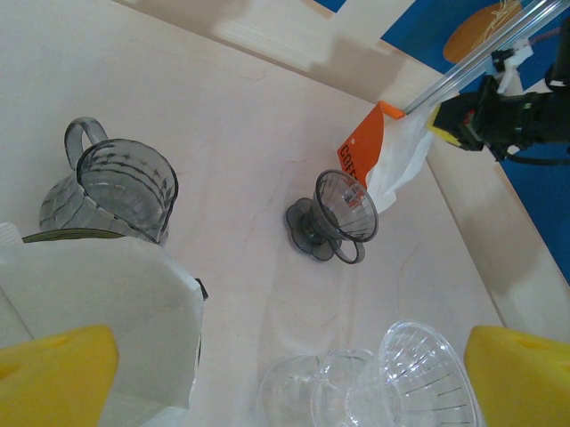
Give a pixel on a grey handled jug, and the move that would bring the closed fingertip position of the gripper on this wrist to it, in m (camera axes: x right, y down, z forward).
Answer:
[124, 185], offset (-0.154, -0.061, 0.236)

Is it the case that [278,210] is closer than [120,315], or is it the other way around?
[120,315]

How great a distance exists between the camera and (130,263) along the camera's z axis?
0.553 ft

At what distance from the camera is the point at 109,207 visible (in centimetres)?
33.3

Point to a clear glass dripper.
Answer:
(427, 370)

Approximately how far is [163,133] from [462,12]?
0.637m

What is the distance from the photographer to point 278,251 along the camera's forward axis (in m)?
0.452

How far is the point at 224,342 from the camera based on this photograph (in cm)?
35.4

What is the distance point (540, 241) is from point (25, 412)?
856 mm

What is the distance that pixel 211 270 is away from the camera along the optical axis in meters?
0.384

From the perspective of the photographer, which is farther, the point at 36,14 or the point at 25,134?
the point at 36,14

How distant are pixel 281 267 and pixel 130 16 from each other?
16.33 inches

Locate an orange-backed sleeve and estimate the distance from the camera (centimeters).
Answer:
[362,154], 57.4 centimeters

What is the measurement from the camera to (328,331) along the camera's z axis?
437 mm

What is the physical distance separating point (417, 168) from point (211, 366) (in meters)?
0.418

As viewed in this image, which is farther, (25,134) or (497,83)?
(497,83)

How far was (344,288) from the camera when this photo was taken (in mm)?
488

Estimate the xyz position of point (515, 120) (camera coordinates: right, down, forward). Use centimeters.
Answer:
(25.9, -10.4, 39.1)

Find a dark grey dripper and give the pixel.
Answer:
(336, 216)

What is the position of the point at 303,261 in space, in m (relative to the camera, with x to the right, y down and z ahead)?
(0.024, 0.064, 0.469)

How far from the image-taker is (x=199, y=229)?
39.9 cm
